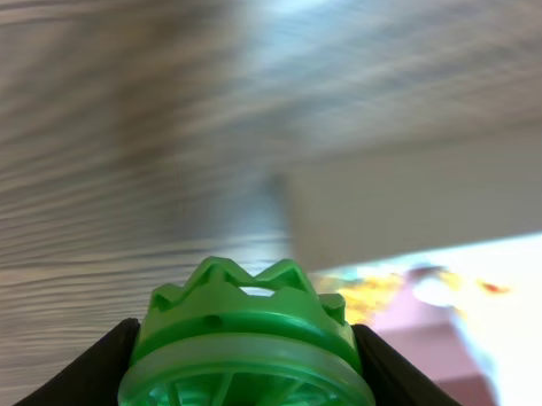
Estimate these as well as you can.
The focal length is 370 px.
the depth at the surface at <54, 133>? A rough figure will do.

7 in

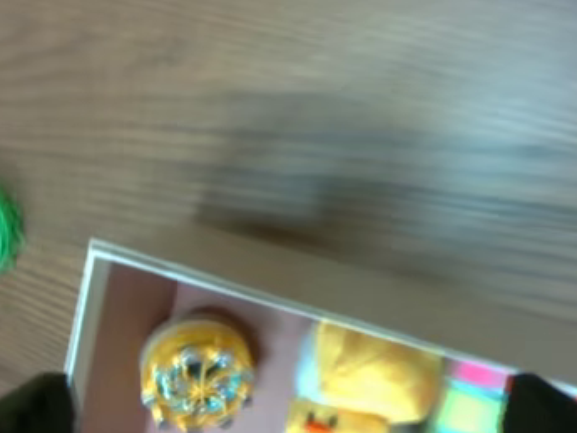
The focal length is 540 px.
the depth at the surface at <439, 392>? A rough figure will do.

8 in

